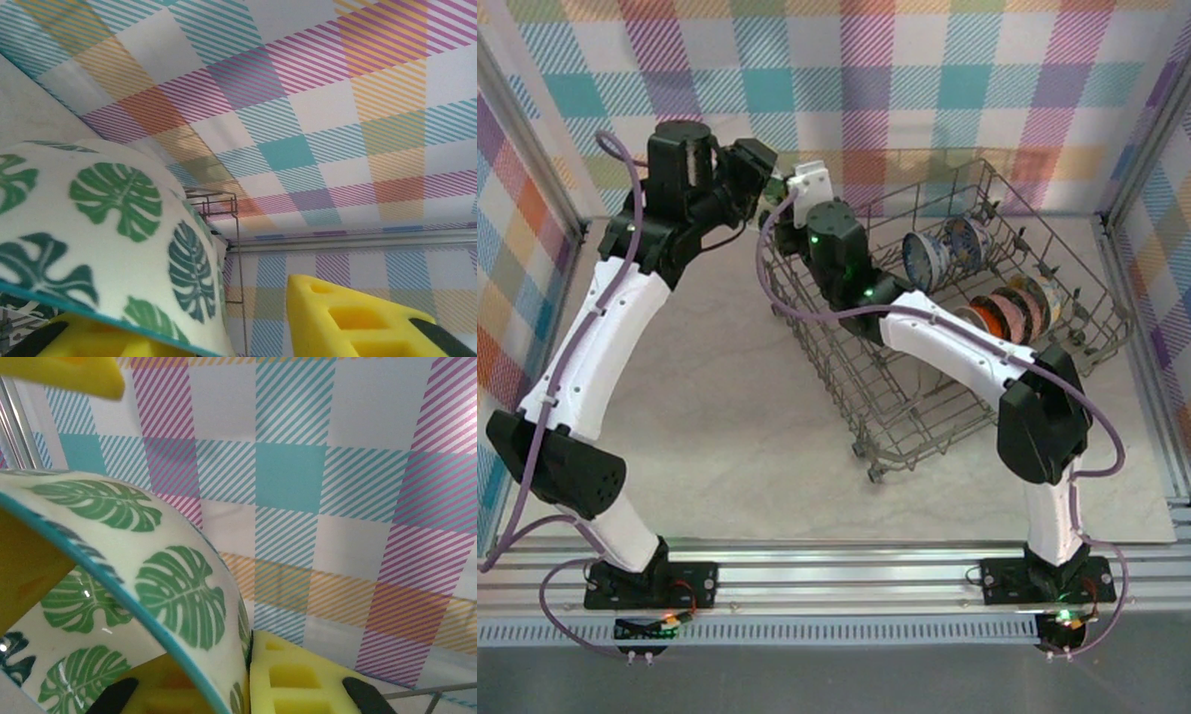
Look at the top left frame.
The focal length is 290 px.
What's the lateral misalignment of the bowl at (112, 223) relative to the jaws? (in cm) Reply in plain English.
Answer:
In the left-right direction, the bowl at (112, 223) is displaced from the claw by 2.7 cm left.
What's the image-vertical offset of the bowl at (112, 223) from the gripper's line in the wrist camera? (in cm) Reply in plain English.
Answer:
Seen from the wrist camera, the bowl at (112, 223) sits off the gripper axis vertically, at 3.6 cm up.
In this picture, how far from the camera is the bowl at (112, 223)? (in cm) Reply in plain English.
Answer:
The camera depth at the bowl at (112, 223) is 6.3 cm.
